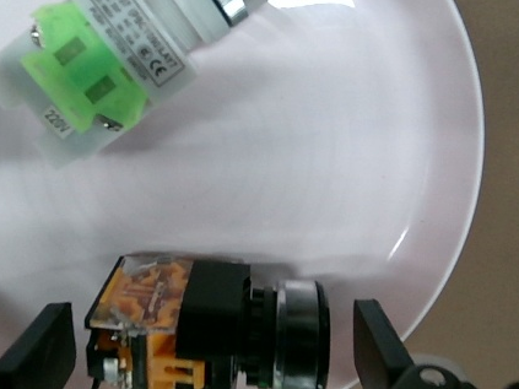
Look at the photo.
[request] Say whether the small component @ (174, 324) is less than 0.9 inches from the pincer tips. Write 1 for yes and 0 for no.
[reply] 0
